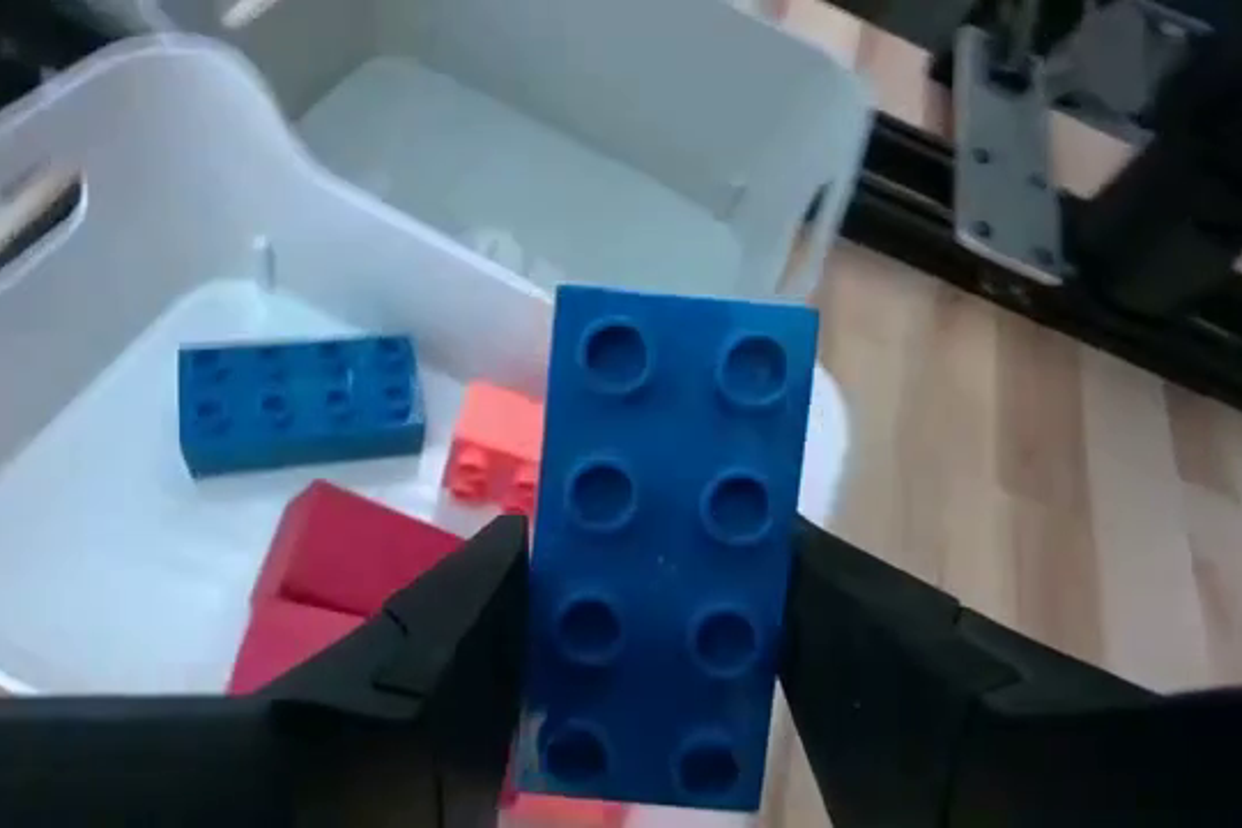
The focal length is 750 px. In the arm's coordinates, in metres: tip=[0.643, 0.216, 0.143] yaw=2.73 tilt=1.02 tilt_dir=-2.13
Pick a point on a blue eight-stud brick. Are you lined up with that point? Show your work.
Blue eight-stud brick: at (670, 530)
Where the gripper would land if lowered vertically: (641, 550)
Gap right in the image ≈ -0.003 m
Gap up in the image ≈ -0.007 m, ignoring height (the point only appears above the landing spot because of the viewpoint)
Image right, in the arm's axes = (cos(yaw), sin(yaw)) = (cos(2.73), sin(2.73)) = (-0.916, 0.400)
Image up, in the arm's axes = (-sin(yaw), cos(yaw)) = (-0.400, -0.916)
Move = gap right × image right + gap up × image up = -0.003 × (-0.916, 0.400) + (-0.007) × (-0.400, -0.916) = (0.006, 0.005) m
New position = tip + move = (0.643, 0.216) + (0.006, 0.005) = (0.649, 0.221) m
Distance to move = √(0.006² + 0.005²) = 0.008 m
Lined up (within 0.02 m)? 0.008 < 0.02, so yes
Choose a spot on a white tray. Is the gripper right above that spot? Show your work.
White tray: at (109, 139)
Where the gripper would land if lowered vertically: (641, 550)
Gap right in the image ≈ -0.118 m
Gap up in the image ≈ 0.110 m
Image right, in the arm's axes = (cos(yaw), sin(yaw)) = (cos(2.73), sin(2.73)) = (-0.916, 0.400)
Image up, in the arm's axes = (-sin(yaw), cos(yaw)) = (-0.400, -0.916)
Move = gap right × image right + gap up × image up = -0.118 × (-0.916, 0.400) + 0.110 × (-0.400, -0.916) = (0.064, -0.148) m
New position = tip + move = (0.643, 0.216) + (0.064, -0.148) = (0.707, 0.068) m
Distance to move = √(0.064² + (-0.148)²) = 0.161 m
Lined up (within 0.02 m)? 0.161 ≥ 0.02, so no
